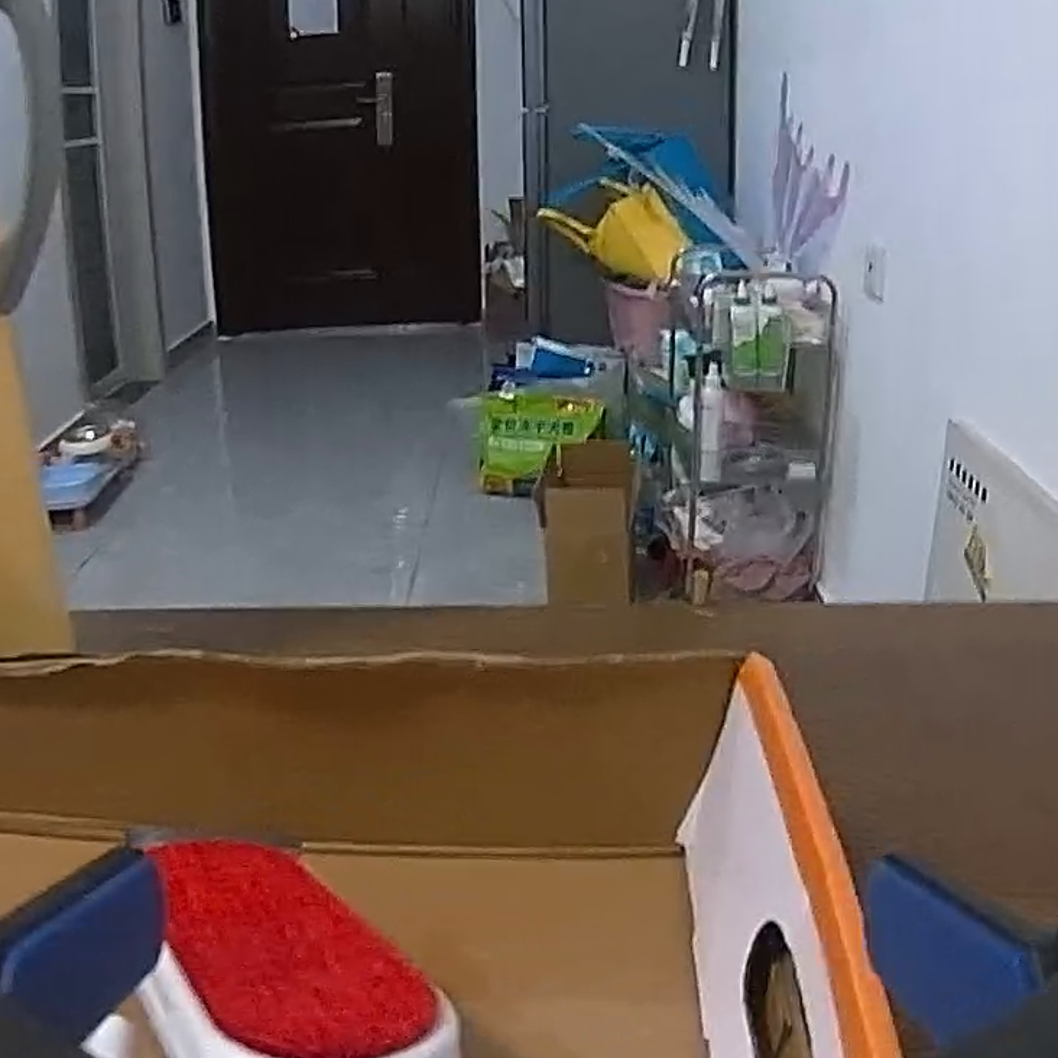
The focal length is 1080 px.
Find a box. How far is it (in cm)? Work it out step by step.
Position in the image: (583, 497)
Edge pixels: (541, 522), (632, 522)
Size in pixels = 632 - 541 = 91 px
True size: about 17.3 cm
Distance from the camera = focal length * true size / size in pixels = 1080 * 17.3 / 91 = 205.3 cm
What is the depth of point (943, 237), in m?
1.335
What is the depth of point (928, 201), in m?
1.374
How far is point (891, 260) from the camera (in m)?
1.557
